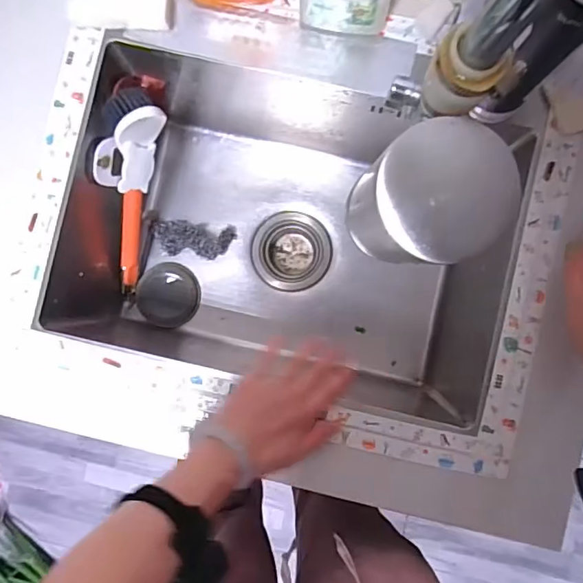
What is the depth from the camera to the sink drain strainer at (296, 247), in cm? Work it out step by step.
Edge pixels: (249, 251), (332, 251)
Actual size across the view ≈ 12.1 cm
Apparent size = 332 - 249 = 83 px
Focal length ≈ 500 px
Depth = focal length * actual size / apparent size = 500 * 12.1 / 83 = 72.9 cm
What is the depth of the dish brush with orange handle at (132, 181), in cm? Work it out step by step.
Edge pixels: (156, 81), (121, 283)
Actual size across the view ≈ 24.5 cm
Apparent size = sqrt((156 - 121)^2 + (283 - 81)^2) = 205 px
Depth = focal length * actual size / apparent size = 500 * 24.5 / 205 = 59.8 cm
